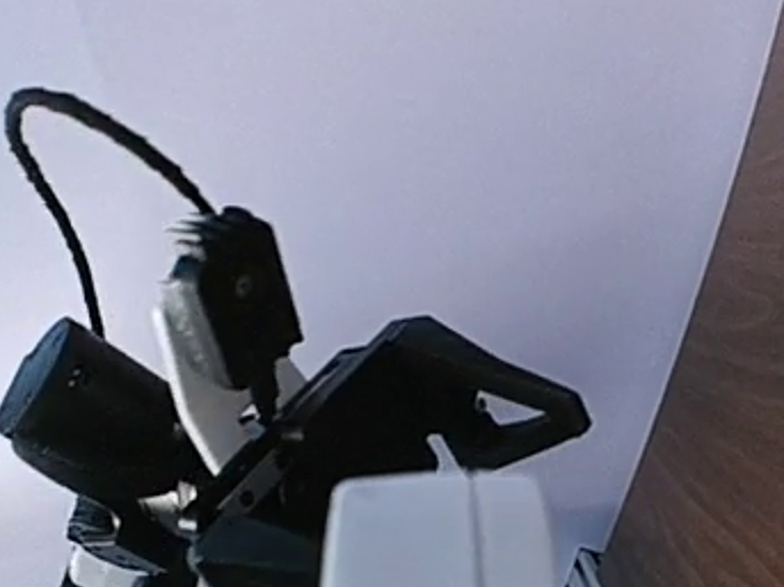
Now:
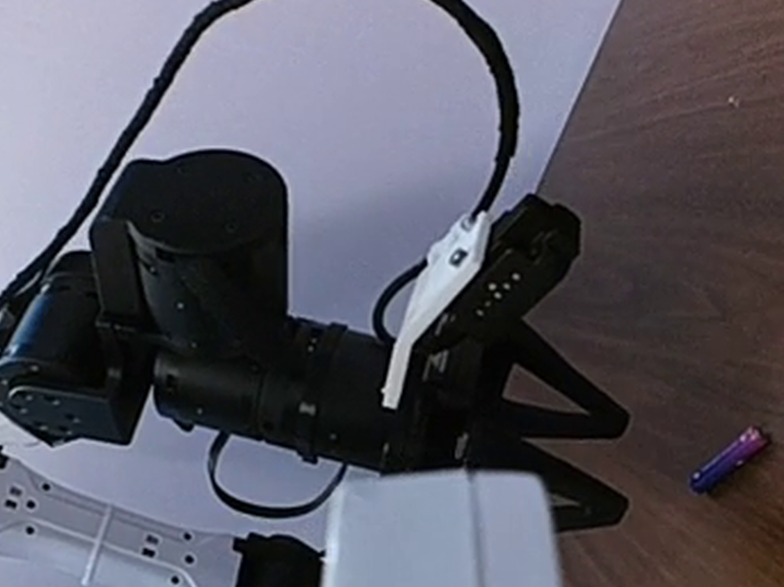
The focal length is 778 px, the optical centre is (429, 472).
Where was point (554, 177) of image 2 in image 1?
[736, 206]
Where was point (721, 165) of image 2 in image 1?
out of view
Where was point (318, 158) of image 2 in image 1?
[498, 203]
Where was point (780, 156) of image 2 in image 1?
out of view
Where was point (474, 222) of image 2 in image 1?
moved
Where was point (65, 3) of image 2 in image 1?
[223, 69]
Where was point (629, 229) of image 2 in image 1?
out of view
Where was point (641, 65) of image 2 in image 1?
out of view
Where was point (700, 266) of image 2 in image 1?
out of view
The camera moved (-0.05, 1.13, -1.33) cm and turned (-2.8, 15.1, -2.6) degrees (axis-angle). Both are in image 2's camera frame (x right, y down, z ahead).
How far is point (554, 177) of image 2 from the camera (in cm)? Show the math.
In image 1: (736, 206)
Lens distortion: too large to triangulate
Depth by eye ≈ 65.0 cm
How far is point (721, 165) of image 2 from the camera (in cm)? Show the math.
In image 1: out of view, so can't triangulate
Depth by eye ≈ 41.0 cm
